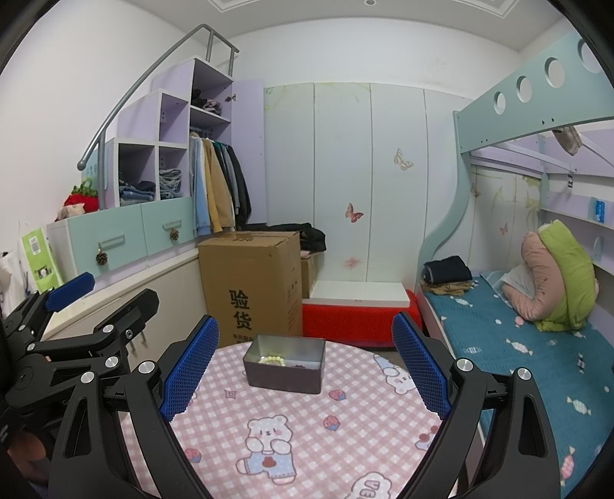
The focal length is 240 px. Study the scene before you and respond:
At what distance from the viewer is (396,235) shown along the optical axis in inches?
62.67

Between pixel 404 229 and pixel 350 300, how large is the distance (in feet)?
2.09

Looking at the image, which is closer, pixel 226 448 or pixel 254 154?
pixel 226 448

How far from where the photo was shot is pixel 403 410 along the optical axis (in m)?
0.32

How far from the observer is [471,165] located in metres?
1.30

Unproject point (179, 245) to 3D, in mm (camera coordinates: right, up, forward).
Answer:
(-648, 57, 1136)

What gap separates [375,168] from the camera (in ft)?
4.92

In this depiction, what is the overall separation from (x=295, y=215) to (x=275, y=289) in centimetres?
78.8

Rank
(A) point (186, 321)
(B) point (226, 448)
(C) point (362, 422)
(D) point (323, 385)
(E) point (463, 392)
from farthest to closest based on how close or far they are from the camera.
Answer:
(A) point (186, 321)
(D) point (323, 385)
(C) point (362, 422)
(B) point (226, 448)
(E) point (463, 392)

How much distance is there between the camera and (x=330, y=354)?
0.51 meters

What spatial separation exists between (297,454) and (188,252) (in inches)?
44.97

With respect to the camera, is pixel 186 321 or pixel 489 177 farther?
pixel 489 177

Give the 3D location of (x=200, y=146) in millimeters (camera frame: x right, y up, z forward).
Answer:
(-577, 624, 1161)

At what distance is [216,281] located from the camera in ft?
3.72

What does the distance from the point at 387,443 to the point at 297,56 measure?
2.15 m

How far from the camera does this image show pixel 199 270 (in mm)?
1162

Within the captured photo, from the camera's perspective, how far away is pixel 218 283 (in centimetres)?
113.3

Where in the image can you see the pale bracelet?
(271, 360)
